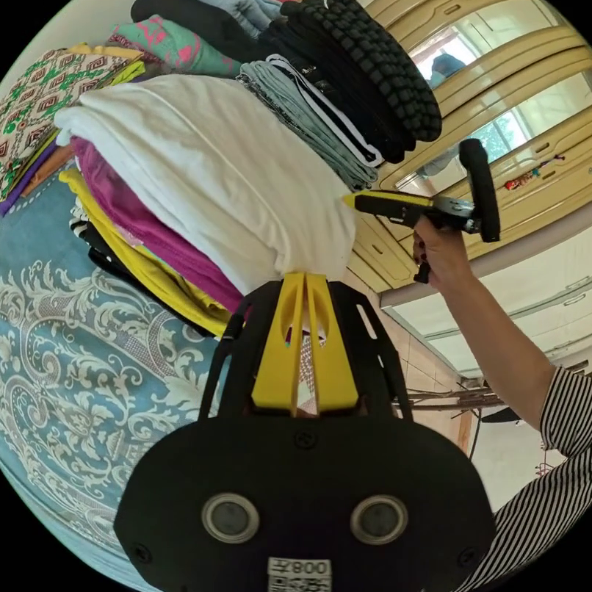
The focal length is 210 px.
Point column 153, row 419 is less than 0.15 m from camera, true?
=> No.
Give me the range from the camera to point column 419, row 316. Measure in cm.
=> 186.1 cm.
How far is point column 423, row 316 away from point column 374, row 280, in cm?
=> 69.0 cm.
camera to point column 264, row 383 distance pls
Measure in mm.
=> 69 mm.
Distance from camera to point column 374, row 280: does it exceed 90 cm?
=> Yes.
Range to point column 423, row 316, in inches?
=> 72.3 in.
